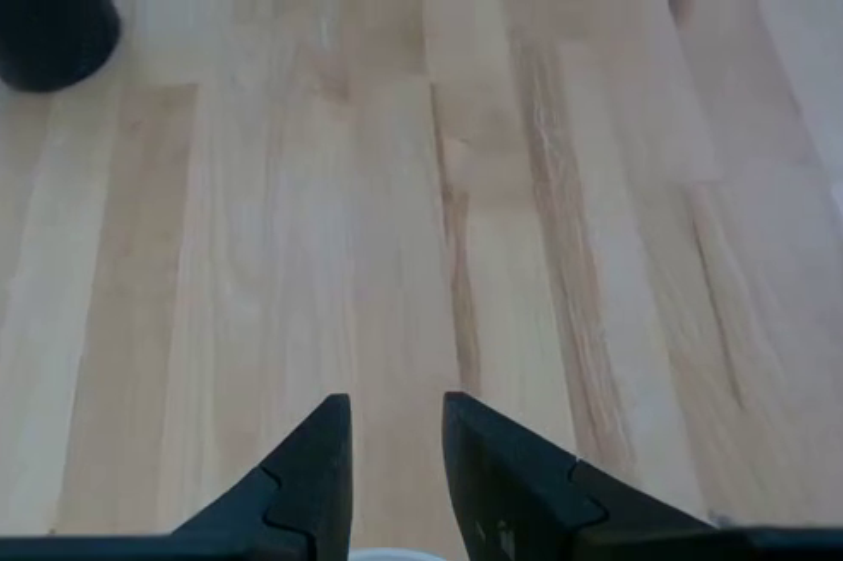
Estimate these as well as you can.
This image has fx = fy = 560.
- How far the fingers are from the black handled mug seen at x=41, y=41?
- 0.332 m
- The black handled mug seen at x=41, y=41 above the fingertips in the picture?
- yes
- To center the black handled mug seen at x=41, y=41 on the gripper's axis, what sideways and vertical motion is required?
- 0.186 m left / 0.096 m up
